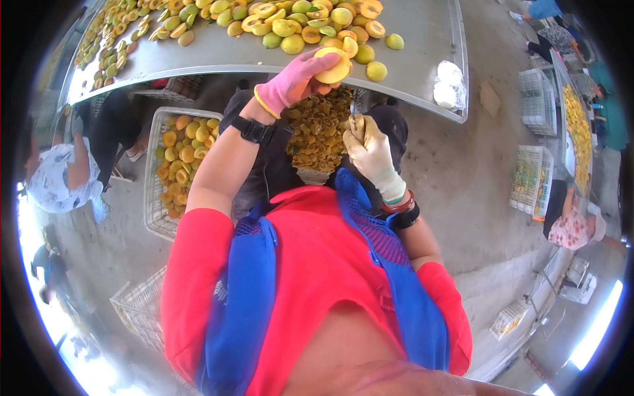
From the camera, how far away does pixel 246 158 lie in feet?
1.05

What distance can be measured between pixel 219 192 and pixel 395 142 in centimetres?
40.2

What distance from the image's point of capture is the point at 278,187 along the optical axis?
0.47m

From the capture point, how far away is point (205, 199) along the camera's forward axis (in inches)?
11.50

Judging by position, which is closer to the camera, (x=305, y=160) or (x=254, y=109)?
(x=254, y=109)

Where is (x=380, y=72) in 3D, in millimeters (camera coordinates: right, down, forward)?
(148, -338, 462)

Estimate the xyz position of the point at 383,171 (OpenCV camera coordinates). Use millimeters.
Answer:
(96, -41, 329)

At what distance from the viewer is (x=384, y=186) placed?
1.122 ft

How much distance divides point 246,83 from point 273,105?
2.363 ft

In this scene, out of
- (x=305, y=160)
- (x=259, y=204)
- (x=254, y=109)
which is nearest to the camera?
(x=254, y=109)

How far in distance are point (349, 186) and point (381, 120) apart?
18.5cm

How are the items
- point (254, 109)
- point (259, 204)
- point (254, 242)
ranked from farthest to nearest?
point (259, 204), point (254, 109), point (254, 242)

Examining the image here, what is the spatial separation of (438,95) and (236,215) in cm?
68.9

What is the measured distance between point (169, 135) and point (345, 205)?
757mm

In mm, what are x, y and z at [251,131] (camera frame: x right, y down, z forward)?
(-121, -105, 302)

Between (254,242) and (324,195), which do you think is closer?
(254,242)

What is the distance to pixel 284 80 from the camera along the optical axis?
275mm

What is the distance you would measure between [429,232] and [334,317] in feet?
0.93

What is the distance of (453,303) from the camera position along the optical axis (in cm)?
19.5

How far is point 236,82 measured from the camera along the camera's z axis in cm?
80.9

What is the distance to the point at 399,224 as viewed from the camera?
1.189 ft

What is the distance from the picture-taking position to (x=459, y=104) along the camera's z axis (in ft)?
1.49

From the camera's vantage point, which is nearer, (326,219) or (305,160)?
(326,219)
